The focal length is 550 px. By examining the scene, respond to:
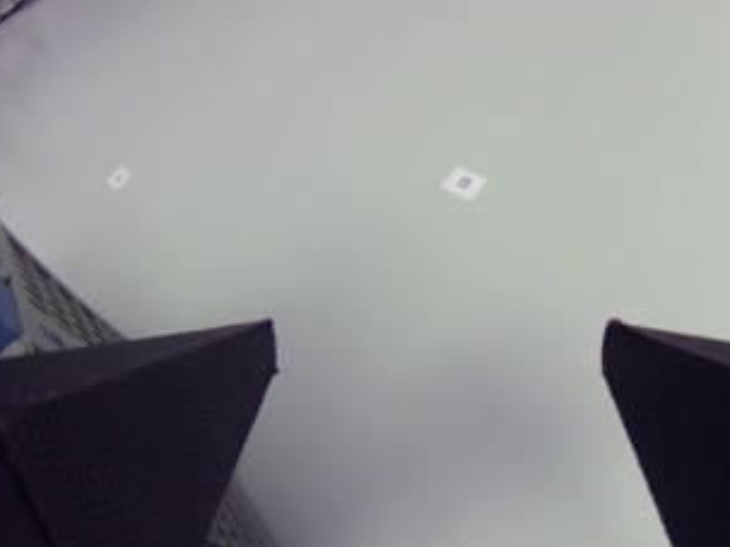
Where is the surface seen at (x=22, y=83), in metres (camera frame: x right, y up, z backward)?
(-0.408, 0.199, -0.521)

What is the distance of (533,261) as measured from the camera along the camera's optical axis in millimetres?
227

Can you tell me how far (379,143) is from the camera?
291 mm

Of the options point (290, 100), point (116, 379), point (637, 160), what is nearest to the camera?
point (116, 379)

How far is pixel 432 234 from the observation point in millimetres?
250

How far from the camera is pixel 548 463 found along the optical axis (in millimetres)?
182

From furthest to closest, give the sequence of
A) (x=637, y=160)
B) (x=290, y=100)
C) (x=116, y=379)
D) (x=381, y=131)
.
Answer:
(x=290, y=100) > (x=381, y=131) > (x=637, y=160) > (x=116, y=379)

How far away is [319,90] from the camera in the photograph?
33.2 centimetres

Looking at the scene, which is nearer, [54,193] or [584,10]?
[584,10]

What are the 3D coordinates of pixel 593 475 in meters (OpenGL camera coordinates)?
(0.078, -0.075, -0.174)

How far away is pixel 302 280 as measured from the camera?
0.26 metres

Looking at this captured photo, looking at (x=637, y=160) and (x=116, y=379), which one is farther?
(x=637, y=160)

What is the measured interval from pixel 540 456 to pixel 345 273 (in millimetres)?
119

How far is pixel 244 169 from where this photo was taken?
0.31m

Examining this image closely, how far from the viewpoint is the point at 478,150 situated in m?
0.27

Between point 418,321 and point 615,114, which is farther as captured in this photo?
point 615,114

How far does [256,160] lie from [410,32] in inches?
5.35

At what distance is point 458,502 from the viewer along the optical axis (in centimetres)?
18.6

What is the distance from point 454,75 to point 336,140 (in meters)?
0.08

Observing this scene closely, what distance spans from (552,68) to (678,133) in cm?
8.5

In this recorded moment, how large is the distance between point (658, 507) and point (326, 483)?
0.15 metres

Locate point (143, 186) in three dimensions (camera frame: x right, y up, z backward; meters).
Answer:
(-0.145, 0.052, -0.333)

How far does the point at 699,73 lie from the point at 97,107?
45.2 centimetres
